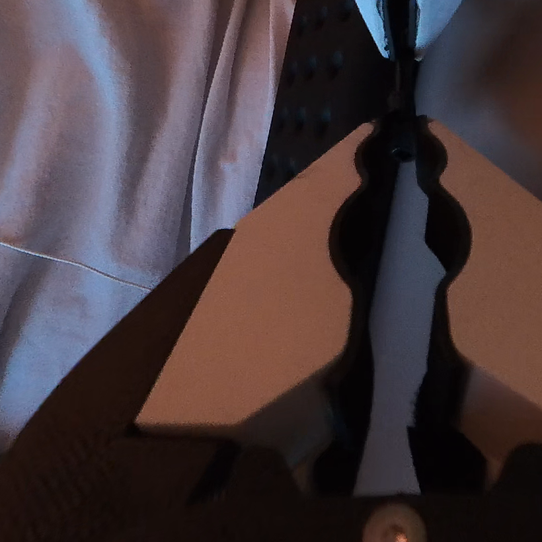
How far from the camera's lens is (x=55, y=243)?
291mm

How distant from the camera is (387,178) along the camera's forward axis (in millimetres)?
180

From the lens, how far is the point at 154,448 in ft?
0.236

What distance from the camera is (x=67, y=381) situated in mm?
82

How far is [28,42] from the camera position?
0.277 m
